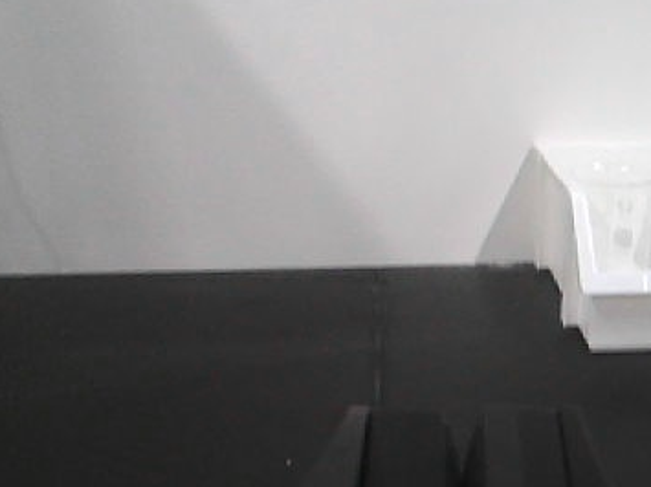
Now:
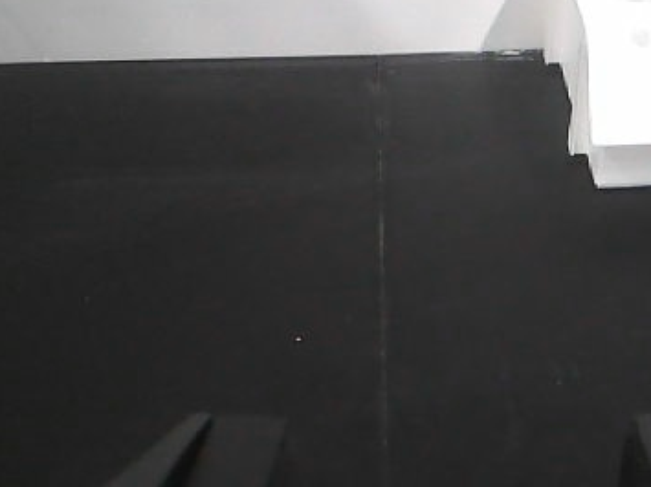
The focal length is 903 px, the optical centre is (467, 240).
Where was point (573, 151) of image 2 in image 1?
[565, 323]
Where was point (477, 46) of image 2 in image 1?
[472, 259]
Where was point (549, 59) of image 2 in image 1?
[539, 266]
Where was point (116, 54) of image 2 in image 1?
[134, 266]
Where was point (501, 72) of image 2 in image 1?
[495, 278]
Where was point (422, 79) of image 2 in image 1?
[421, 281]
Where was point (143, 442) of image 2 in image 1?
out of view
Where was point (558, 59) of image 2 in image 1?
[547, 263]
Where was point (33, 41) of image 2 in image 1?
[58, 254]
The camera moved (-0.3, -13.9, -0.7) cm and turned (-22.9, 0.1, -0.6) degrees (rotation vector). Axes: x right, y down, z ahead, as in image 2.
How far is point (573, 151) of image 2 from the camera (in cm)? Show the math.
Same point in image 1: (565, 323)
Lens distortion: small
Corrected for the turn = (565, 323) rotated by (22.9, -0.1, 0.6) degrees = (569, -46)
Parallax in y = -46 - 151 = -197 px
Pixels from centre = -46 - 240 = -286 px
Depth = (focal length * move down - pixels from centre * move ahead) / parallax = (903 * (-13.9) - (-286) * (-0.7)) / (-197) = (-12551.7 - 200.2) / (-197) = -12751.9 / (-197) = 64.7 cm
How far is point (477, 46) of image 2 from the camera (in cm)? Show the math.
Same point in image 1: (472, 259)
Lens distortion: small
Corrected for the turn = (472, 259) rotated by (22.9, -0.1, 0.6) degrees = (473, -119)
Parallax in y = -119 - 46 = -165 px
Pixels from centre = -119 - 240 = -359 px
Depth = (focal length * move down - pixels from centre * move ahead) / parallax = (903 * (-13.9) - (-359) * (-0.7)) / (-165) = (-12551.7 - 251.3) / (-165) = -12803 / (-165) = 77.6 cm
